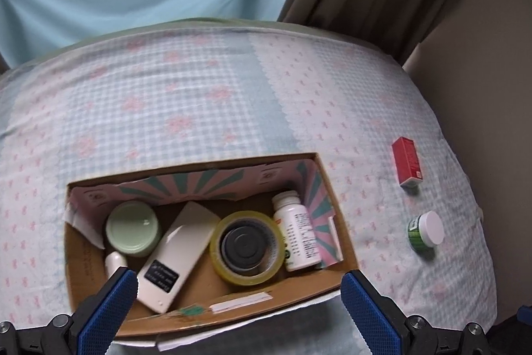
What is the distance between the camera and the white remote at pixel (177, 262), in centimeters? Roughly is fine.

31 centimeters or so.

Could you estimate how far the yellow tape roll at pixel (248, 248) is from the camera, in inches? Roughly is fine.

I'd say 12 inches.

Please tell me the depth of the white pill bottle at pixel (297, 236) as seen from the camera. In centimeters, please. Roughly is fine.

32 centimeters.

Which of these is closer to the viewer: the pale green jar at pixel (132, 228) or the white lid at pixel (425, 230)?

The pale green jar sits closer.

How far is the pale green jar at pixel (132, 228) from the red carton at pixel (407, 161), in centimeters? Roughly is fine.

approx 54 centimeters

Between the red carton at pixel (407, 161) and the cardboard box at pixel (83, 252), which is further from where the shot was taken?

The farther one is the red carton.

